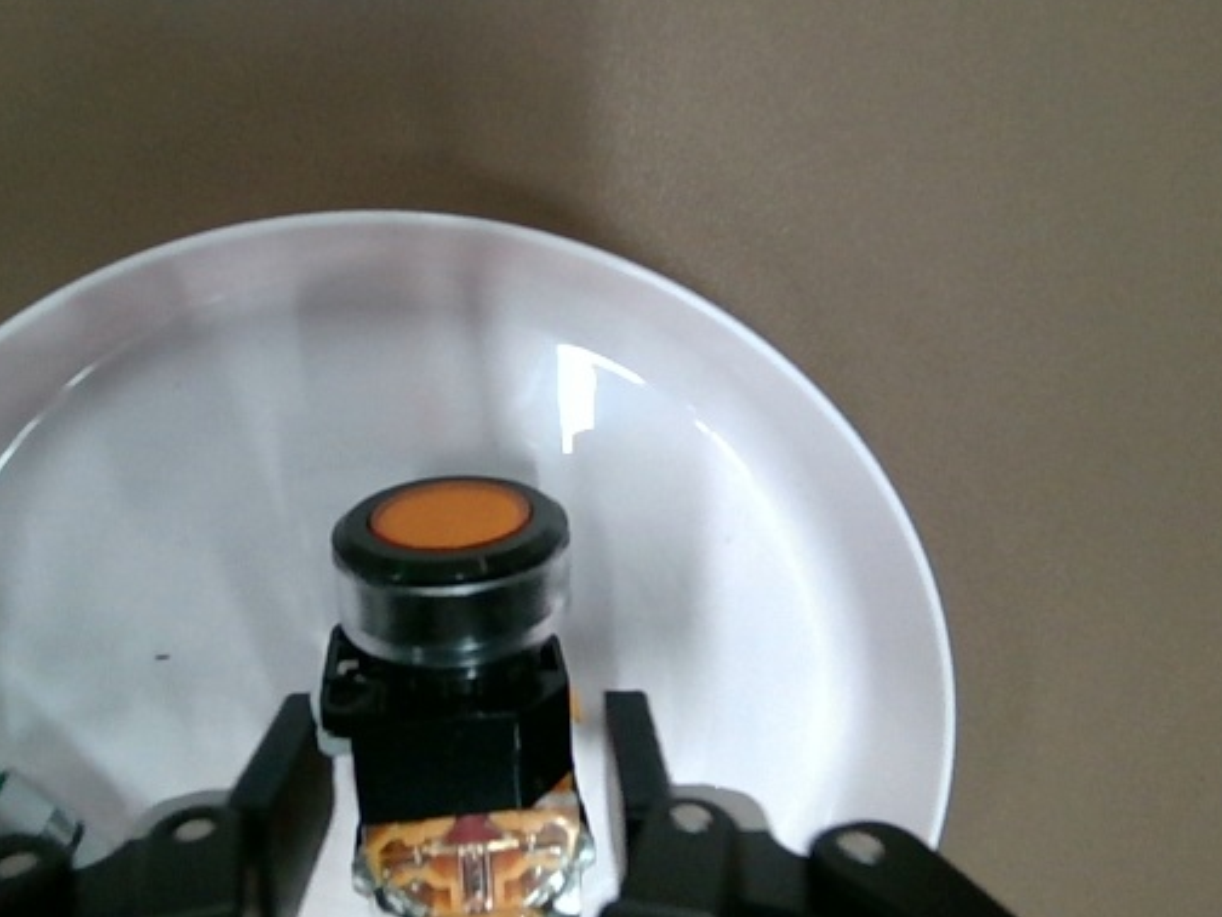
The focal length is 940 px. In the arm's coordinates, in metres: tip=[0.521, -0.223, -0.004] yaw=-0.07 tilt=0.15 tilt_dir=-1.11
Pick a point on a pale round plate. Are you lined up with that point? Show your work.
Pale round plate: at (110, 515)
Going straight down, the gripper lands at: (464, 738)
Offset right in the image ≈ -0.054 m
Offset up in the image ≈ 0.045 m
Image right, in the arm's axes = (cos(yaw), sin(yaw)) = (cos(-0.07), sin(-0.07)) = (0.998, -0.070)
Image up, in the arm's axes = (-sin(yaw), cos(yaw)) = (0.070, 0.998)
Move = offset right · image right + offset up · image up = -0.054 · (0.998, -0.070) + 0.045 · (0.070, 0.998) = (-0.051, 0.049) m
Goal = tip + move = (0.521, -0.223) + (-0.051, 0.049) = (0.470, -0.174) m
Length of the move = √((-0.051)² + 0.049²) = 0.071 m
Lined up (within 0.02 m)? 0.071 ≥ 0.02, so no
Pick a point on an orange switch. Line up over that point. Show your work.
Orange switch: at (457, 648)
Going straight down, the gripper lands at: (464, 738)
Offset right in the image ≈ -0.001 m
Offset up in the image ≈ 0.034 m
Image right, in the arm's axes = (cos(yaw), sin(yaw)) = (cos(-0.07), sin(-0.07)) = (0.998, -0.070)
Image up, in the arm's axes = (-sin(yaw), cos(yaw)) = (0.070, 0.998)
Move = offset right · image right + offset up · image up = -0.001 · (0.998, -0.070) + 0.034 · (0.070, 0.998) = (0.001, 0.034) m
Goal = tip + move = (0.521, -0.223) + (0.001, 0.034) = (0.522, -0.189) m
Length of the move = √(0.001² + 0.034²) = 0.034 m
Lined up to begin with (within 0.02 m)? 0.034 ≥ 0.02, so no
